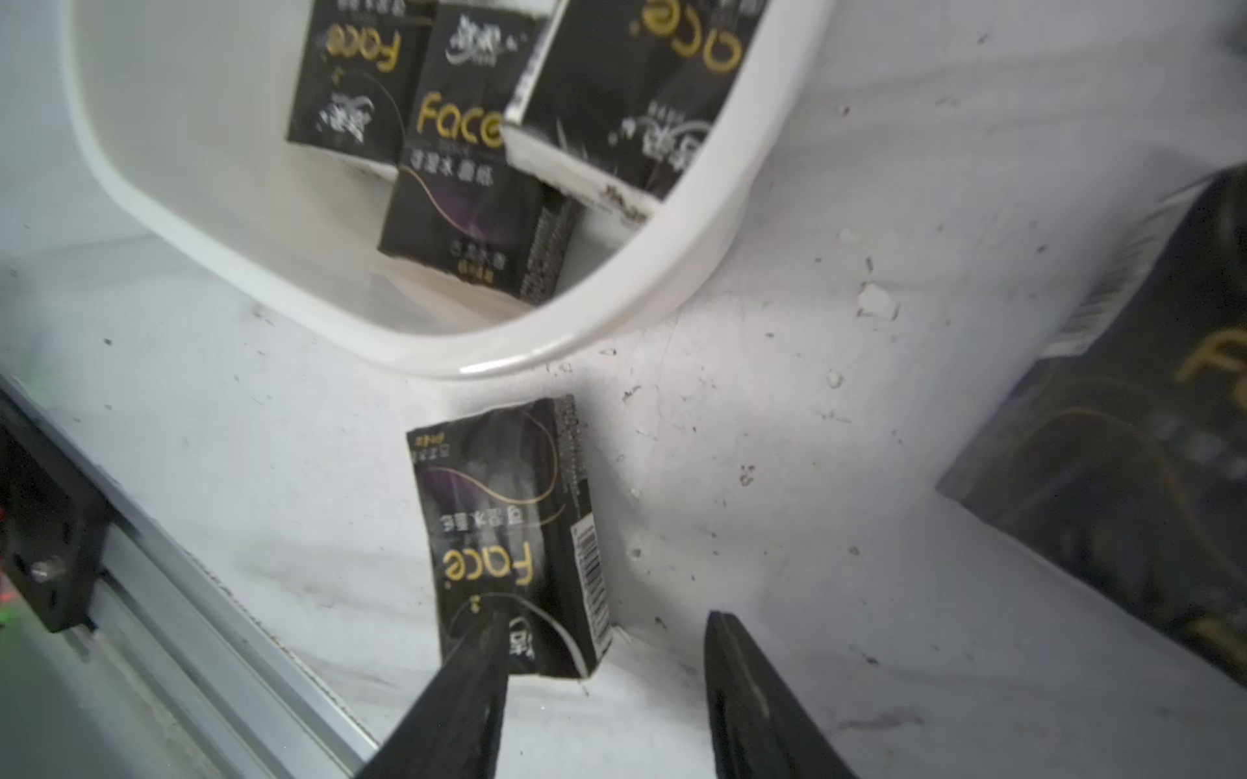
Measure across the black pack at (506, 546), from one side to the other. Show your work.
Real span ≈ 4.3 cm
Edge pixels: (432, 559), (595, 532)
Apparent span = √((595 - 432)² + (559 - 532)²) = 165 px
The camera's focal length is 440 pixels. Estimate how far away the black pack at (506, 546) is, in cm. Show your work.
Distance = focal length × real span / apparent span = 440 × 4.3 / 165 = 11.5 cm
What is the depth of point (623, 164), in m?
0.083
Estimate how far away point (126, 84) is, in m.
0.104
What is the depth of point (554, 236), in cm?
11.3
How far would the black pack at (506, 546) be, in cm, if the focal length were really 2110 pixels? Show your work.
Distance = focal length × real span / apparent span = 2110 × 4.3 / 165 = 55.0 cm
